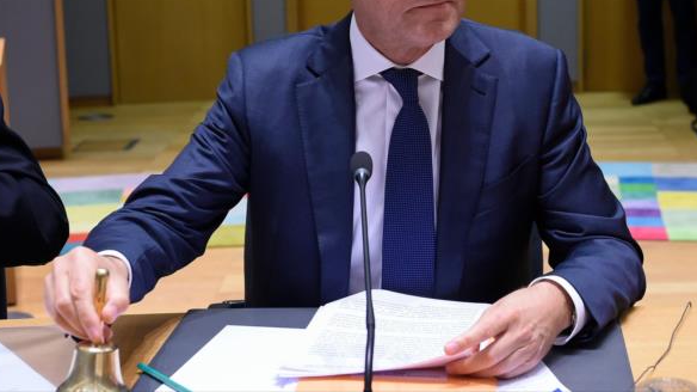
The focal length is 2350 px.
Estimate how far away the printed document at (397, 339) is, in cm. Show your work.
Endpoints: (280, 375), (489, 305)
Physical size ≈ 28.5 cm
Size in the image = √((489 − 280)² + (375 − 305)²) = 220 px
Distance = focal length × physical size ÷ size in the image = 2350 × 28.5 ÷ 220 = 304.4 cm
